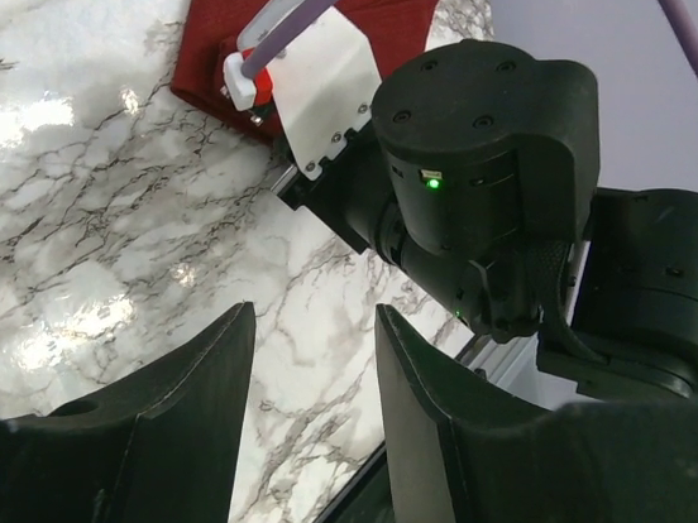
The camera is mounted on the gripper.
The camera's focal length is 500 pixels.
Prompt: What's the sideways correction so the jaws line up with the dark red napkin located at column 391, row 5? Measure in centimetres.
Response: 5.8 cm right

